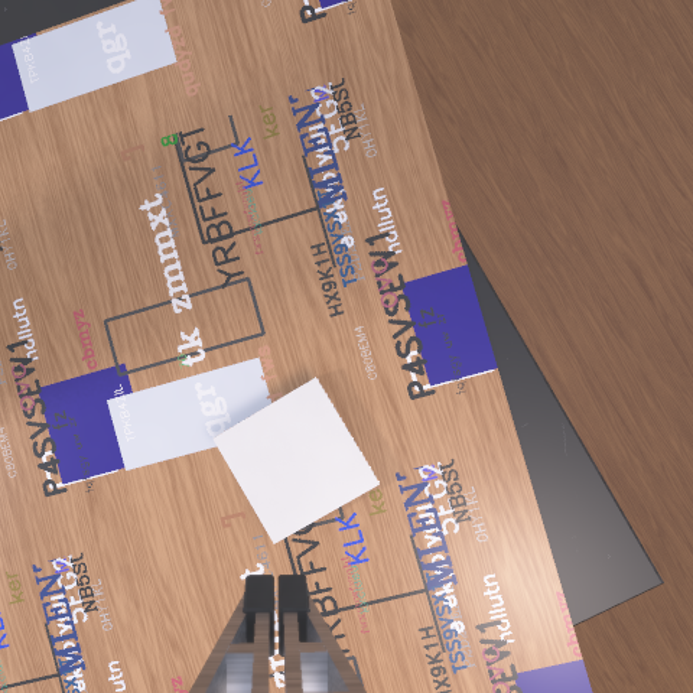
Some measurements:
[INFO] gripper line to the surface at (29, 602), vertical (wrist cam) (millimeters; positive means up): -133
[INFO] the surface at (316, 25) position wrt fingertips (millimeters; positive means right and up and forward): [27, 240, 242]
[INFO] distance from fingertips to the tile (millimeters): 204
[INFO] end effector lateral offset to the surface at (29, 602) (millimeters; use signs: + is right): -163
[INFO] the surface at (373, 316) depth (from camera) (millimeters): 354
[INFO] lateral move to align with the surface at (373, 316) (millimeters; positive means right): 62
